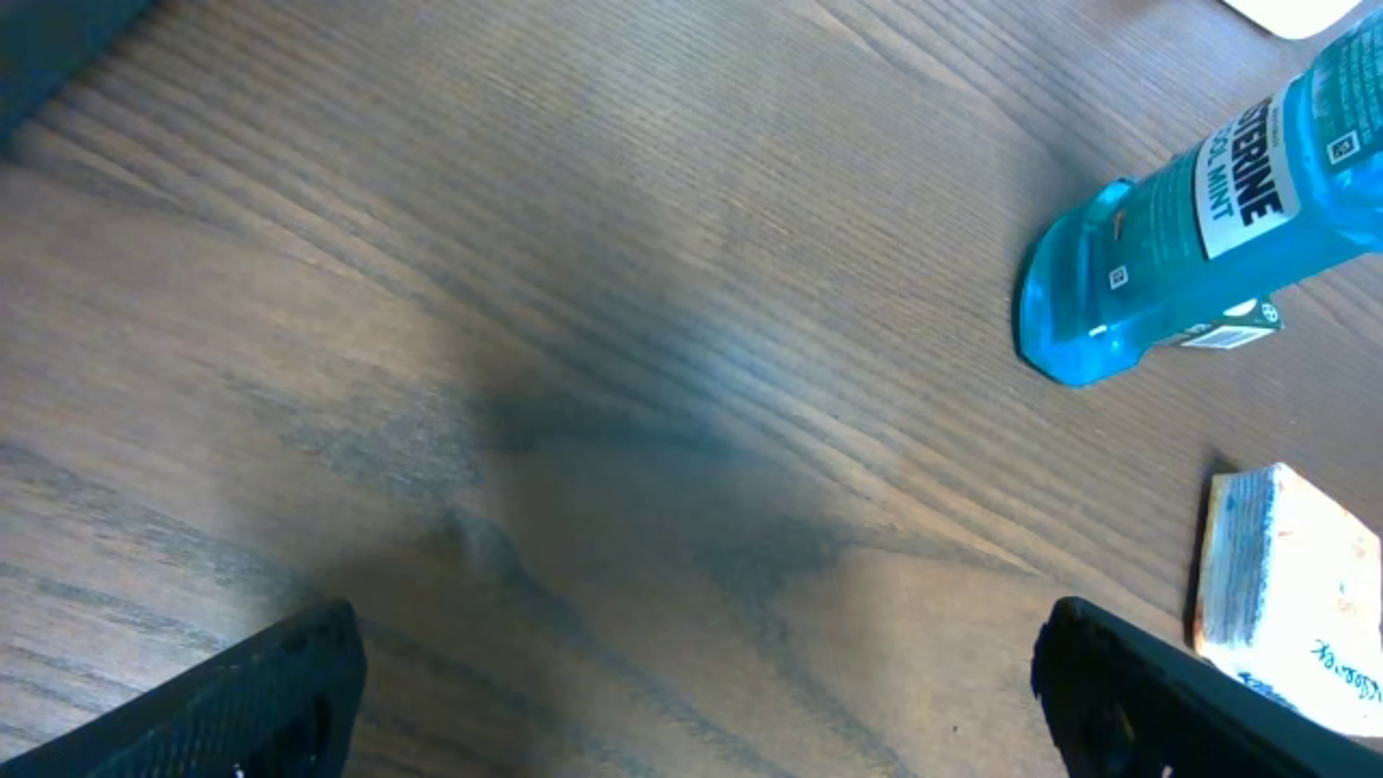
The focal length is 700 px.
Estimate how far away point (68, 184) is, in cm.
16.2
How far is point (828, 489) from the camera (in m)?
0.206
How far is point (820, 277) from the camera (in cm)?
23.0
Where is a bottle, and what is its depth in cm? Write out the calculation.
Position in the image: (1189, 240)
Endpoints: (1183, 154), (1271, 290)
Size in pixels = √((1271 − 1183)² + (290 − 154)²) = 162 px
True size ≈ 4.7 cm
Depth = focal length × true size ÷ size in pixels = 700 × 4.7 ÷ 162 = 20.3 cm
